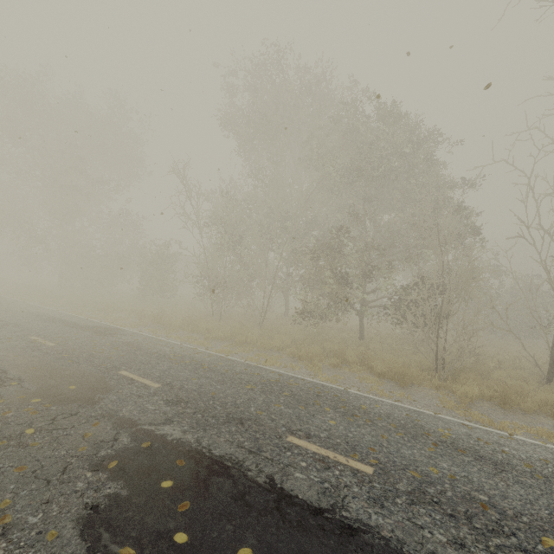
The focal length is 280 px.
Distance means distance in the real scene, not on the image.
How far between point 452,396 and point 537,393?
3473mm

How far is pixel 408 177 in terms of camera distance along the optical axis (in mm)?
13375

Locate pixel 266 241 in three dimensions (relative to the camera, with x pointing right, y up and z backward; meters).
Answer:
(-0.67, 2.19, -17.27)

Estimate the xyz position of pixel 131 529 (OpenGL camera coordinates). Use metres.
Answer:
(-1.63, -2.82, -3.09)

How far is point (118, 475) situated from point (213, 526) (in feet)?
5.24

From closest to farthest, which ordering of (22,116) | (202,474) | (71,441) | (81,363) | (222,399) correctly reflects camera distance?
(202,474) → (71,441) → (222,399) → (81,363) → (22,116)

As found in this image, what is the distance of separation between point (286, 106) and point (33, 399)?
62.6 ft

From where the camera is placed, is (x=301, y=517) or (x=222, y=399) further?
(x=222, y=399)

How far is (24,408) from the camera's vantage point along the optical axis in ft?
17.3

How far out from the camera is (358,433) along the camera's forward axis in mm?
5555

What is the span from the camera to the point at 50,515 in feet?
10.4

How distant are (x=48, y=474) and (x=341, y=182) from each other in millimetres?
13975

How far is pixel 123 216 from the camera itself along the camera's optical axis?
26.0 metres

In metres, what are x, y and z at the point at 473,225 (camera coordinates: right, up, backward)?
(9.69, 2.55, -13.69)

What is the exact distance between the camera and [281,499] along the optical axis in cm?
368

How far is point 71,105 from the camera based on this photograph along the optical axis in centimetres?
2370

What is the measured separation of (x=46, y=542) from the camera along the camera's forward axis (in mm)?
2885

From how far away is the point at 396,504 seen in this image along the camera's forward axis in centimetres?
378

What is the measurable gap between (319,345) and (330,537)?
10.2 meters

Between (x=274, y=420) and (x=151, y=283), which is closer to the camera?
(x=274, y=420)

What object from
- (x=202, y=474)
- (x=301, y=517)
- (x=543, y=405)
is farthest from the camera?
(x=543, y=405)

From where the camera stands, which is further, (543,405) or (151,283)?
(151,283)
